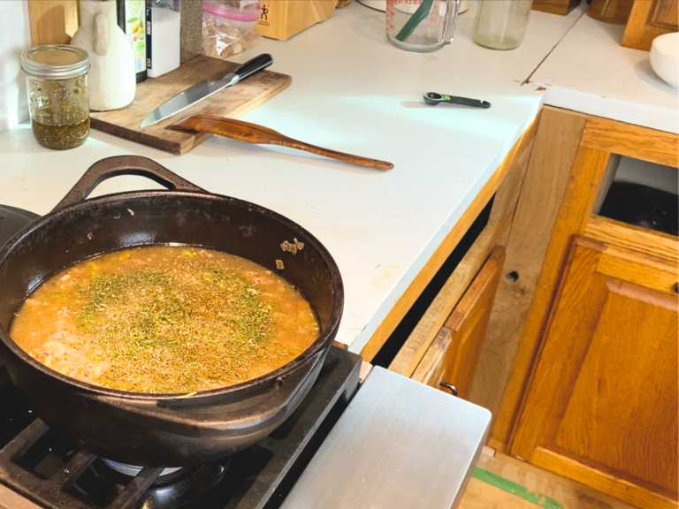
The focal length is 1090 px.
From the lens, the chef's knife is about 1.5m away.
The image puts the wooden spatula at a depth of 1.4m.
